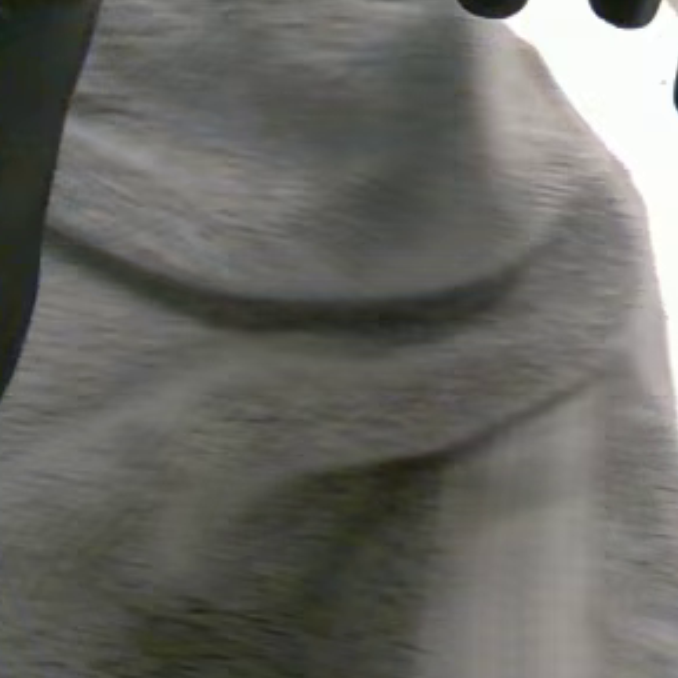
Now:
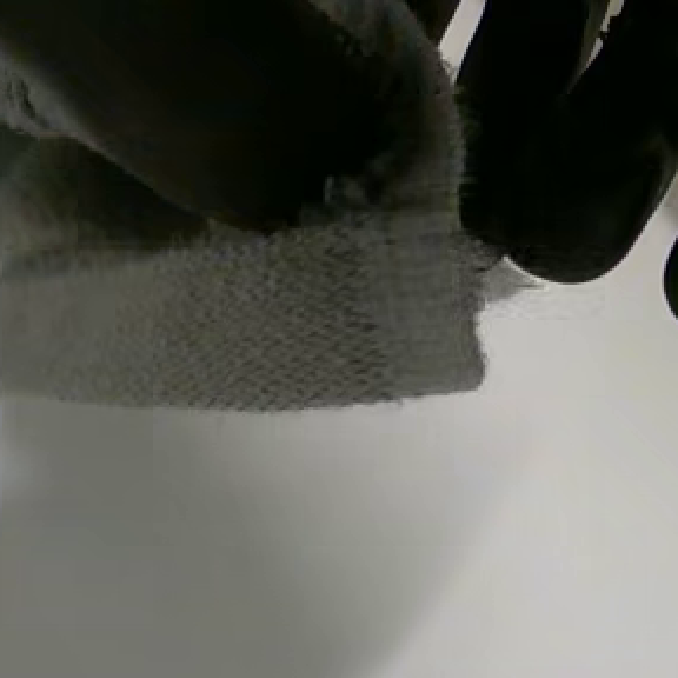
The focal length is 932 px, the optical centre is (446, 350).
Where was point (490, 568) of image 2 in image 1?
out of view
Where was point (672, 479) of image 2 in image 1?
out of view
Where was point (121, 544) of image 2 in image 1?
out of view
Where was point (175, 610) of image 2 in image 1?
out of view
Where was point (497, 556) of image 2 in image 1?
out of view
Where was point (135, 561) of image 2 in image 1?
out of view
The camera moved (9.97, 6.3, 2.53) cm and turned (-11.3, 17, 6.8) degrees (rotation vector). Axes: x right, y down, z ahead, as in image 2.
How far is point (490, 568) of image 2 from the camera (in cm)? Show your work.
Match in image 1: out of view, so can't triangulate
Depth ≈ 29.2 cm
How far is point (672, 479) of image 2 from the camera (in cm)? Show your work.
Match in image 1: out of view, so can't triangulate
Depth ≈ 40.9 cm
